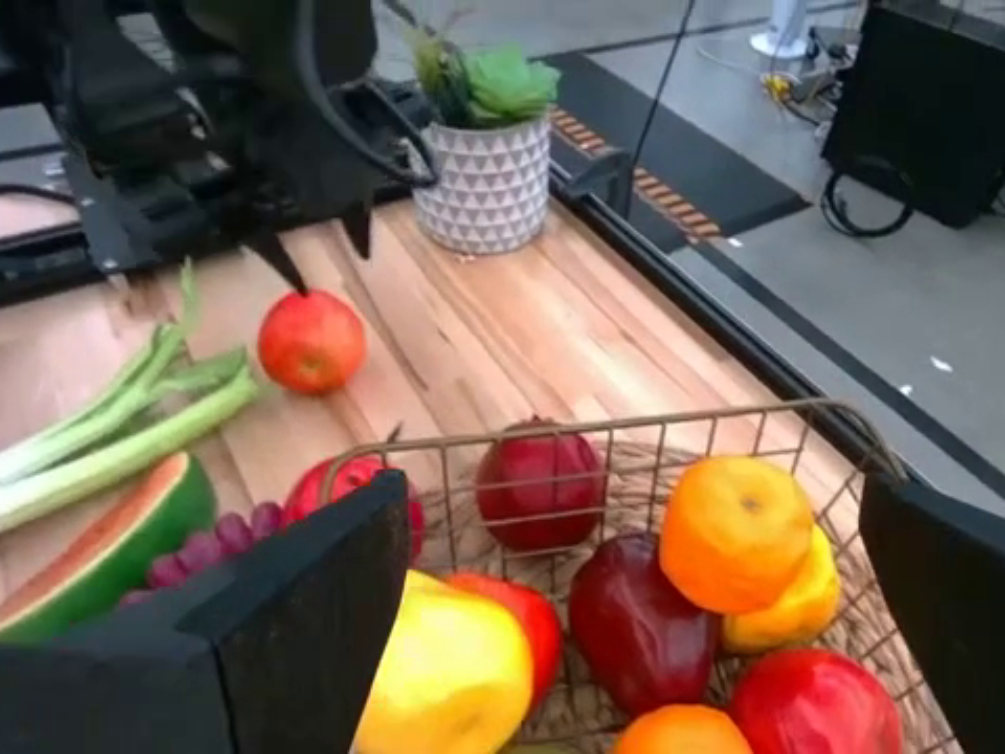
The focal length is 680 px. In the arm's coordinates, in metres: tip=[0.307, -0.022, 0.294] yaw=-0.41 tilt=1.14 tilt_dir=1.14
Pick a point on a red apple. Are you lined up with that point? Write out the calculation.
Red apple: at (813, 708)
Spot straight below the gripper: below the picture
Error right in the picture ≈ 0.105 m
Error up in the picture ≈ 0.048 m
Picture right, in the arm's axes = (cos(yaw), sin(yaw)) = (cos(-0.41), sin(-0.41)) = (0.917, -0.399)
Picture up, in the arm's axes = (-sin(yaw), cos(yaw)) = (0.399, 0.917)
Move = error right × picture right + error up × picture up = 0.105 × (0.917, -0.399) + 0.048 × (0.399, 0.917) = (0.115, 0.002) m
New position = tip + move = (0.307, -0.022) + (0.115, 0.002) = (0.422, -0.020) m
Length of the move = √(0.115² + 0.002²) = 0.115 m
Lined up (within 0.02 m)? 0.115 ≥ 0.02, so no
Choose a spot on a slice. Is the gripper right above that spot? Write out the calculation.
Slice: at (74, 589)
Spot straight below the gripper: below the picture
Error right in the picture ≈ -0.268 m
Error up in the picture ≈ 0.109 m
Picture right, in the arm's axes = (cos(yaw), sin(yaw)) = (cos(-0.41), sin(-0.41)) = (0.917, -0.399)
Picture up, in the arm's axes = (-sin(yaw), cos(yaw)) = (0.399, 0.917)
Move = error right × picture right + error up × picture up = -0.268 × (0.917, -0.399) + 0.109 × (0.399, 0.917) = (-0.202, 0.207) m
New position = tip + move = (0.307, -0.022) + (-0.202, 0.207) = (0.105, 0.185) m
Length of the move = √((-0.202)² + 0.207²) = 0.289 m
Lined up (within 0.02 m)? 0.289 ≥ 0.02, so no
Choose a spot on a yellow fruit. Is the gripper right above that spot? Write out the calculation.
Yellow fruit: at (763, 629)
Spot straight below the gripper: below the picture
Error right in the picture ≈ 0.095 m
Error up in the picture ≈ 0.093 m
Picture right, in the arm's axes = (cos(yaw), sin(yaw)) = (cos(-0.41), sin(-0.41)) = (0.917, -0.399)
Picture up, in the arm's axes = (-sin(yaw), cos(yaw)) = (0.399, 0.917)
Move = error right × picture right + error up × picture up = 0.095 × (0.917, -0.399) + 0.093 × (0.399, 0.917) = (0.124, 0.047) m
New position = tip + move = (0.307, -0.022) + (0.124, 0.047) = (0.431, 0.025) m
Length of the move = √(0.124² + 0.047²) = 0.133 m
Lined up (within 0.02 m)? 0.133 ≥ 0.02, so no
